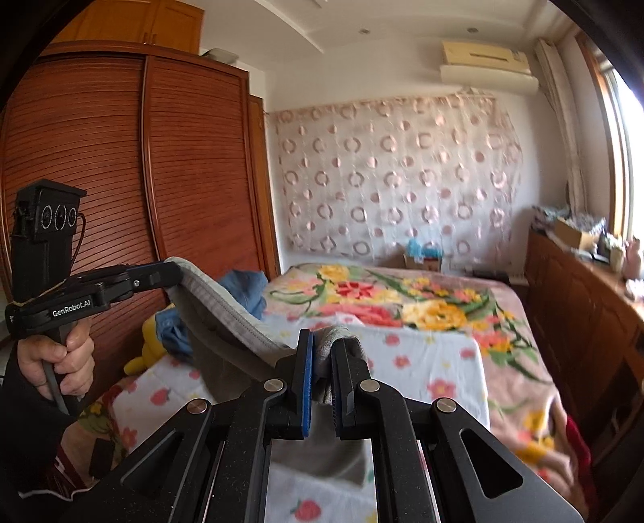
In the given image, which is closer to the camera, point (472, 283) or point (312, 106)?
point (472, 283)

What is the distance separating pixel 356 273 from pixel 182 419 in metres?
1.50

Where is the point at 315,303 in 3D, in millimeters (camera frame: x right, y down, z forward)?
(-5, 116, 1218)

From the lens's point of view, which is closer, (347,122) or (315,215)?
(347,122)

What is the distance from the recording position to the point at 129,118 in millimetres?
618

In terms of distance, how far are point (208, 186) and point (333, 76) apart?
159.7 cm

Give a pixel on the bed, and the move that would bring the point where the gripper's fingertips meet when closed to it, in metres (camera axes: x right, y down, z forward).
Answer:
(423, 354), offset (0.220, 0.121, 0.353)

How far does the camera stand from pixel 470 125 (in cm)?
142.6

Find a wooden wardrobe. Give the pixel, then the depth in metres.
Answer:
(181, 181), 0.932 metres

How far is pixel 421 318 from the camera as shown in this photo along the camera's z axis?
104.2 cm

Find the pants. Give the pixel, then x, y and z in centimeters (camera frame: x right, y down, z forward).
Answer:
(226, 314), at (-5.7, 2.2, 15.1)

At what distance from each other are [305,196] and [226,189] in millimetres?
1139

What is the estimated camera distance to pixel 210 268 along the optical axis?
1155 mm

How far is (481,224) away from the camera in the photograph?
167.0 cm

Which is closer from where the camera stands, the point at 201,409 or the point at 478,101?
the point at 201,409

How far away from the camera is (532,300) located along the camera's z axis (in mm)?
1402

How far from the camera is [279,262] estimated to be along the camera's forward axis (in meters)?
2.64

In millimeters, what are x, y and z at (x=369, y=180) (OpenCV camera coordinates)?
(433, -816, 1965)

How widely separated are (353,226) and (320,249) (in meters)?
0.40

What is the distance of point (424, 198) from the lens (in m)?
1.84
